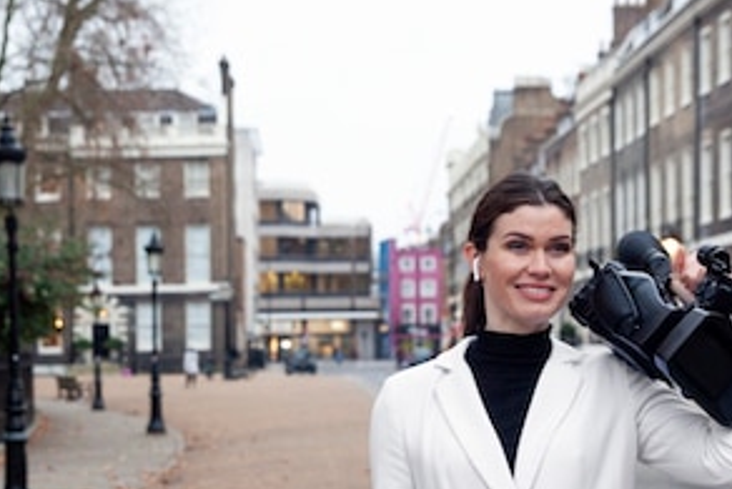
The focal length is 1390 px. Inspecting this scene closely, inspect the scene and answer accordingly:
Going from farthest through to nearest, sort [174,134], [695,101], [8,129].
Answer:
[174,134]
[695,101]
[8,129]

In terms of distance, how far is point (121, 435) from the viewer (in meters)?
25.8

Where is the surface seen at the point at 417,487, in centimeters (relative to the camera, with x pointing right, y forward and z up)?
(10, 261, -46)

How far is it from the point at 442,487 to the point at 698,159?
4631 cm

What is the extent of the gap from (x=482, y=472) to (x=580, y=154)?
6506cm

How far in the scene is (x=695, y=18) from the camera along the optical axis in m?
46.9

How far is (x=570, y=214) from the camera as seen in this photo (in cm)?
262

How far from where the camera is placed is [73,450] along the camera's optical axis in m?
22.3

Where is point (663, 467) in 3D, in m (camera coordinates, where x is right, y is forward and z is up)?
(0.56, 2.62, -0.42)

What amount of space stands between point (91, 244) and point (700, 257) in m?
28.1

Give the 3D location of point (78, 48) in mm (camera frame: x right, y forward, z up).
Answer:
(-5711, 28128, 3870)

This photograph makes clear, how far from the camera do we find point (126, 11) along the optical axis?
2780cm

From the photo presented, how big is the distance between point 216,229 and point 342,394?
36306 mm

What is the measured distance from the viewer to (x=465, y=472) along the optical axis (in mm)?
2505

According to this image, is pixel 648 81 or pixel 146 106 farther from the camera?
pixel 648 81

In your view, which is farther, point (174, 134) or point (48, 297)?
point (174, 134)

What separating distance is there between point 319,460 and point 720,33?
97.4 ft

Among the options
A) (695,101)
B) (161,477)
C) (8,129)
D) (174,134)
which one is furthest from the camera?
(174,134)

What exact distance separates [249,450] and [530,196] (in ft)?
65.5

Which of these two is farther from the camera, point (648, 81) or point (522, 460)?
point (648, 81)

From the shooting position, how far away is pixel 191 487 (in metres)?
16.4

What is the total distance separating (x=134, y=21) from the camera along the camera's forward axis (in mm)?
28007

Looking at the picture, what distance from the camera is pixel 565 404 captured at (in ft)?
8.28
